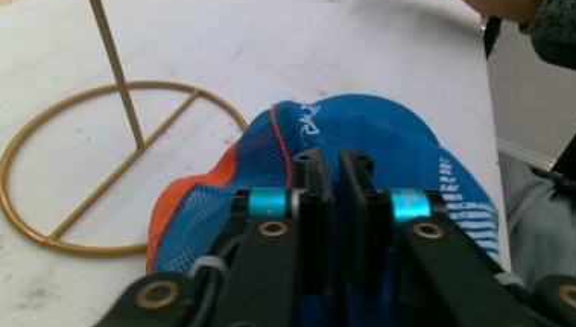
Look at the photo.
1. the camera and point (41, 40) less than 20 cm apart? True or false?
False
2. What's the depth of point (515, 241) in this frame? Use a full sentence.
Point (515, 241) appears at a camera distance of 36.5 cm.
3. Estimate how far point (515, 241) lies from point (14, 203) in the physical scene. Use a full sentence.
The Euclidean distance from point (14, 203) to point (515, 241) measures 45.7 cm.
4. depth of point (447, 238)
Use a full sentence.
Point (447, 238) sits 6.6 cm from the camera.
